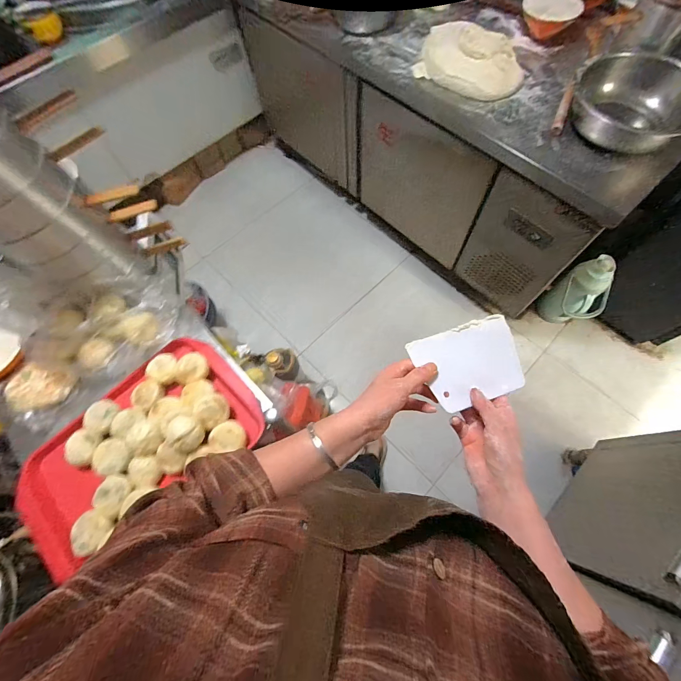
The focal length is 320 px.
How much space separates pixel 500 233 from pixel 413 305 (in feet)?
2.056

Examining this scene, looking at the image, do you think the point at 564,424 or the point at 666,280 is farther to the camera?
the point at 564,424

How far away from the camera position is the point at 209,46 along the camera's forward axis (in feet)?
5.184

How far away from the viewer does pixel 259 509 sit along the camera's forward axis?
0.240 metres

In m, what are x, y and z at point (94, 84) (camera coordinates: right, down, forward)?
(-1.081, -1.125, 1.418)

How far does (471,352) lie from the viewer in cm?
40.3

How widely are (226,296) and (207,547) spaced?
167.4 centimetres

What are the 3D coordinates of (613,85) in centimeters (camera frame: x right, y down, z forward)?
(75.1, -69.9, 88.7)

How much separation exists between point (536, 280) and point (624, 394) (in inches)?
28.10

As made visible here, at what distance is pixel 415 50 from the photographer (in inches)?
42.71

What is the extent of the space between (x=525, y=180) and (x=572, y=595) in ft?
3.535

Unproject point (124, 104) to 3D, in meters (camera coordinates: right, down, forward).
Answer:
(-1.031, -1.123, 1.540)

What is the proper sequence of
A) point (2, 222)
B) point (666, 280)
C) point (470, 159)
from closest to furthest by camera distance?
point (2, 222), point (470, 159), point (666, 280)

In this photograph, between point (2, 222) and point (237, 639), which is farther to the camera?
point (2, 222)

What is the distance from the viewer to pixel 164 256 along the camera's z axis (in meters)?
1.106

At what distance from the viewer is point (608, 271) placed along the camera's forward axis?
1240 mm

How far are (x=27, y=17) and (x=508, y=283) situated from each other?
217.6 cm

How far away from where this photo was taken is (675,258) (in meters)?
1.173

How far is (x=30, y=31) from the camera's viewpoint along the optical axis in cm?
129.7

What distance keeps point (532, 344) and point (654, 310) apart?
439 millimetres

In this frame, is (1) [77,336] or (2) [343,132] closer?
(1) [77,336]

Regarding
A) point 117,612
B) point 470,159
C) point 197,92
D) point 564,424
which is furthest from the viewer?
point 197,92

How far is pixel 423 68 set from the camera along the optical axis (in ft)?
3.404
